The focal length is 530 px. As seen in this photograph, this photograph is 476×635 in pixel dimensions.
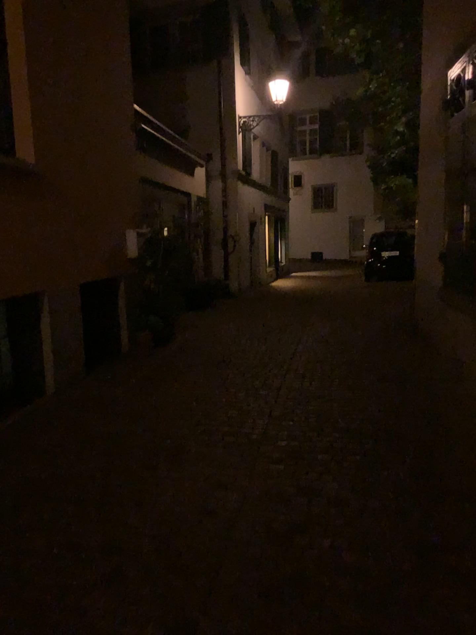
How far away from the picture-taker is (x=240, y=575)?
7.65 ft

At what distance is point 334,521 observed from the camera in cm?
273

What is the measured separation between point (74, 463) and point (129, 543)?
1.01m

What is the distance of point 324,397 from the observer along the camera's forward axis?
4.77 m

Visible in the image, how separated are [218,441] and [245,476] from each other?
1.88 ft

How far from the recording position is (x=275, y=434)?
3918mm

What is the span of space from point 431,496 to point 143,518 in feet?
5.18

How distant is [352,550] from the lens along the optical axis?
8.11 feet

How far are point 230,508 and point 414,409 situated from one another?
2098 mm

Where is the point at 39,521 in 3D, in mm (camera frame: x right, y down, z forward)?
(-1035, 1103, 2764)

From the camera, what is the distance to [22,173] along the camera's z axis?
433cm

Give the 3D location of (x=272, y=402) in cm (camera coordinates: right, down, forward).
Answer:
(32, 81, 468)

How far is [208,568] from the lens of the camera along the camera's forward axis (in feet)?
7.82

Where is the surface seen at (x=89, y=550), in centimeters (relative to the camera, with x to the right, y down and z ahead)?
(-70, 114, 251)

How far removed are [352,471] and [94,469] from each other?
162cm

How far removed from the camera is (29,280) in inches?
177

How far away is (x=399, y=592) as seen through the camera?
2162mm
